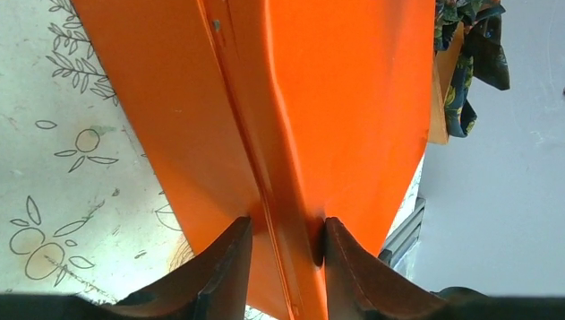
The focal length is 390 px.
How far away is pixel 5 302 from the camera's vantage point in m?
0.034

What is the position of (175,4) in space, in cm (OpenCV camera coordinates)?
(-2.7, -3.9, 9.9)

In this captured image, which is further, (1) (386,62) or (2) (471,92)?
(2) (471,92)

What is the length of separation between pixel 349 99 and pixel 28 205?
11.1cm

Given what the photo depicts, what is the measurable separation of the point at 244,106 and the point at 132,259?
0.090 meters

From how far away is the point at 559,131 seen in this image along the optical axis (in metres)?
0.563

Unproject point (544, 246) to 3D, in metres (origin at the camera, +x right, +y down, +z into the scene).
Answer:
(0.421, 0.138, 0.596)

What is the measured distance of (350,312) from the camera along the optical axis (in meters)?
0.082

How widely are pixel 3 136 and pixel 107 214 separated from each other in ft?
0.148

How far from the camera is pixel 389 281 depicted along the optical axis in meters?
0.084

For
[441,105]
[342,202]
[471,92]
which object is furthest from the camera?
[471,92]

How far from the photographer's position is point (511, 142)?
1.966ft

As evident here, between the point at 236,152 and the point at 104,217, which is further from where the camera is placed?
the point at 104,217

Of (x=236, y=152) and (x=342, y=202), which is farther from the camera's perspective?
(x=342, y=202)

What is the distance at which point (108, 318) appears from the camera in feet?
0.134

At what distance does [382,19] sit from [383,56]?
1.5cm

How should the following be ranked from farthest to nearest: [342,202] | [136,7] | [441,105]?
[441,105]
[342,202]
[136,7]

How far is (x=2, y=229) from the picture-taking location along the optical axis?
0.114 m

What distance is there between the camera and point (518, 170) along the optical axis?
60.0 centimetres

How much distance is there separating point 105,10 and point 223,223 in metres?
0.083

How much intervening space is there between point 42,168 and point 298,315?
11.3 cm

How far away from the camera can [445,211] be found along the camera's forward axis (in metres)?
0.673

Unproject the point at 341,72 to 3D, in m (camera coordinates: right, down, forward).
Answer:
(0.020, -0.030, 0.132)
